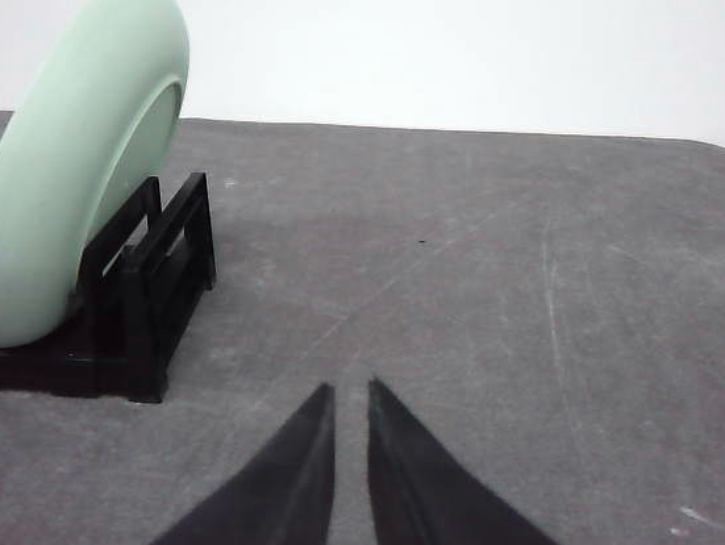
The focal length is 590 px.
range to pixel (263,53) (millimetres): 671
range to pixel (403,515) (millimetres): 82
range to pixel (279,38) (millimetres): 663
range to pixel (200,452) (millimetres): 274
range to pixel (353,269) (millimetres): 422
range to pixel (462,498) (millimetres): 80
pixel (228,87) depth estimate (millimetres): 689
dist pixel (263,53) to pixel (200,452) (millimetres): 518
